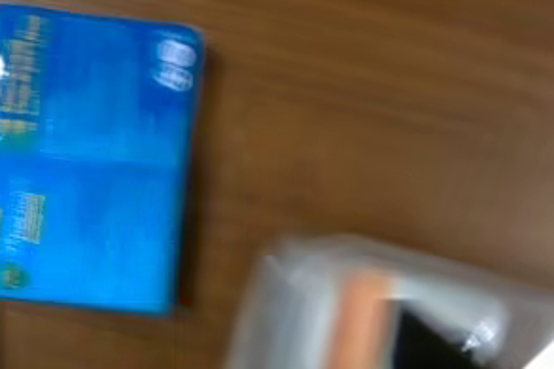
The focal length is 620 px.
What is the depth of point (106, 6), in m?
0.270
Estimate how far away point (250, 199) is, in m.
0.269
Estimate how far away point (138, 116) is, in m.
0.235
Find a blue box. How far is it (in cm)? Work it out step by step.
Position in the image: (87, 80)
Opposite edges: (61, 302), (96, 18)
Span in pixels = √((96 − 61)² + (302 − 18)²) = 286 px
Actual span ≈ 10.8 cm
Depth = focal length × actual span ÷ span in pixels = 620 × 10.8 ÷ 286 = 23.4 cm
